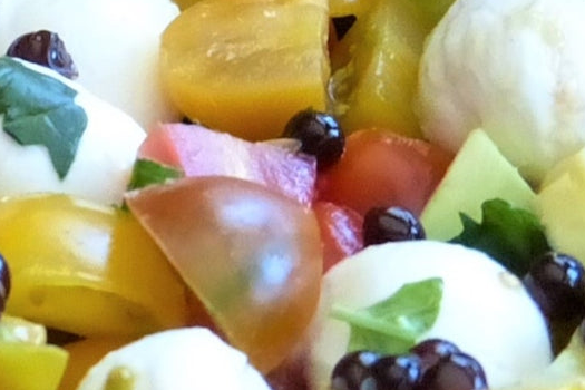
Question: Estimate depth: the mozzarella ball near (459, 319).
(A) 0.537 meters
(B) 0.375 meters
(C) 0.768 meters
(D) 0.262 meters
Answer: (D)

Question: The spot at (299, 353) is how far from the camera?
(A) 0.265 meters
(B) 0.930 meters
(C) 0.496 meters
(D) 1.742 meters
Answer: (A)

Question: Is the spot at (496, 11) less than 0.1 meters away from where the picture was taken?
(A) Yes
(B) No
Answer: (B)

